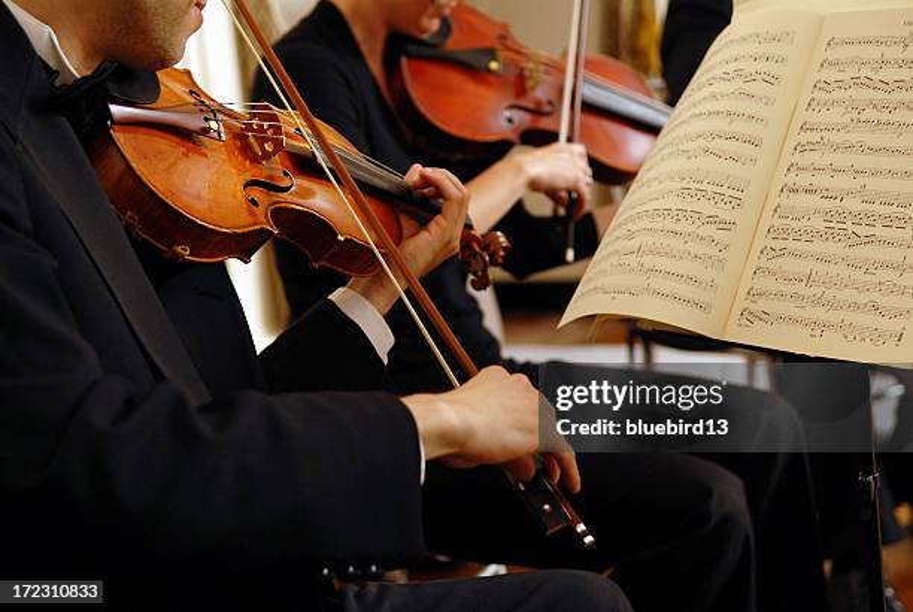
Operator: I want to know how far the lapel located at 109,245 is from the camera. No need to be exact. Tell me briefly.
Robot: It's about 1.5 m away.
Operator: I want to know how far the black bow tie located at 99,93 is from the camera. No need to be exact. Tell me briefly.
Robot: It's about 1.6 m away.
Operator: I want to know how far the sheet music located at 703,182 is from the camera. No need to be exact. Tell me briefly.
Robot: It's about 1.7 m away.
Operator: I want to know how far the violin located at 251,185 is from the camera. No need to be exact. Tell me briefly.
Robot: It's about 1.8 m away.
